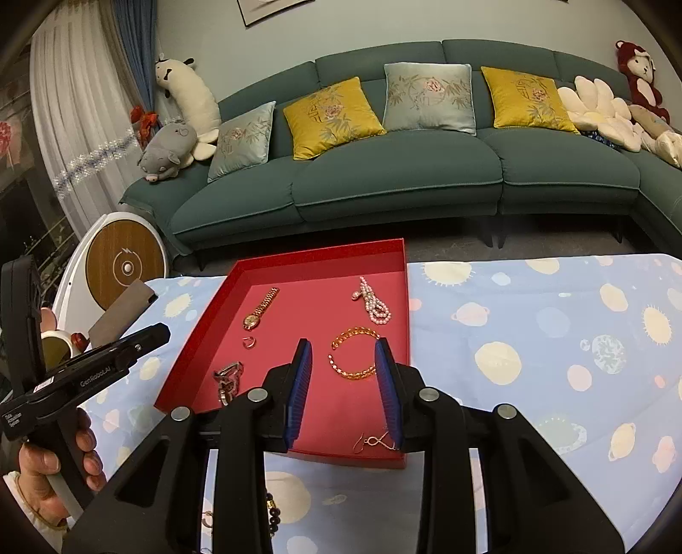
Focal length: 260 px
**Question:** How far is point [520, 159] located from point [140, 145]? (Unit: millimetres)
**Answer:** 1949 millimetres.

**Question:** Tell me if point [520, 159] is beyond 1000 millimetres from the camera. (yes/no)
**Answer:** No.

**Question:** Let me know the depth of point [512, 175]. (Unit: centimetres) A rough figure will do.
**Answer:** 63 centimetres.

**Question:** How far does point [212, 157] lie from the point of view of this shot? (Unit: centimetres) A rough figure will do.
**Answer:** 129 centimetres.

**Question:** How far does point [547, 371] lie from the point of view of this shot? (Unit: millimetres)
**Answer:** 173 millimetres.

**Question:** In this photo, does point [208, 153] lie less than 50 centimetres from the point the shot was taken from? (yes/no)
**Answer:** No.

